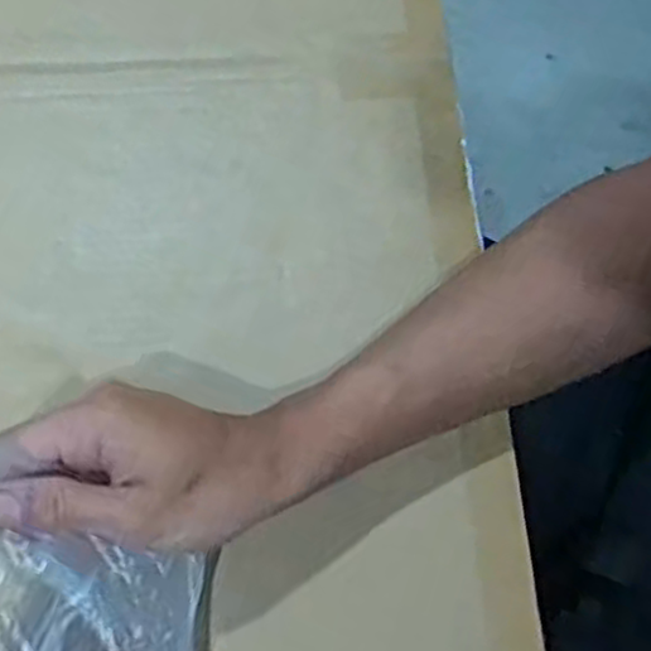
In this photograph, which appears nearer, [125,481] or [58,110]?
[125,481]

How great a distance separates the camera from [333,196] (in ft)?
1.600

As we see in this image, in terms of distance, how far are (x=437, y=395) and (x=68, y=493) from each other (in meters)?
0.162

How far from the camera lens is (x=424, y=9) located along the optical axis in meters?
0.519

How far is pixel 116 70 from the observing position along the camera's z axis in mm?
495

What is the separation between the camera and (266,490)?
36.5 cm

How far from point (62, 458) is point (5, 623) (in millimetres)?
66

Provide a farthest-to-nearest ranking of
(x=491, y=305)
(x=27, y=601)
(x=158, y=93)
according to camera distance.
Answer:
(x=158, y=93)
(x=491, y=305)
(x=27, y=601)

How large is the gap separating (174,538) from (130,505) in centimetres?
2.4

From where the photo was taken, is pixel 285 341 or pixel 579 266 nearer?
pixel 579 266

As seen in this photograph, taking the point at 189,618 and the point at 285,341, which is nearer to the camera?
the point at 189,618

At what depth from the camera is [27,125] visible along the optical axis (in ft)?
1.583

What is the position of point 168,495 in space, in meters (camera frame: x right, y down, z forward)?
(-0.064, 0.067, 0.349)

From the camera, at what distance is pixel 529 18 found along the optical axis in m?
1.426

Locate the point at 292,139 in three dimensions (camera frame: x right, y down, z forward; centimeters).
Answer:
(-2.0, -10.9, 49.3)

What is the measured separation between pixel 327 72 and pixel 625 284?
210 millimetres

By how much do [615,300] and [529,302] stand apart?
0.122 feet

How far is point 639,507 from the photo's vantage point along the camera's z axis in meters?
0.490

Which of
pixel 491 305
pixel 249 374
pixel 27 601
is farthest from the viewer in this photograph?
pixel 249 374

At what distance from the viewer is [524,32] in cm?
141.5

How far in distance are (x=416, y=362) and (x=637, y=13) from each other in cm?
127.4

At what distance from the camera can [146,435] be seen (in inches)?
13.85

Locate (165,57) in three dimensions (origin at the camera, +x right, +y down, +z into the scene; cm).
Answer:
(-9.7, -16.3, 50.2)
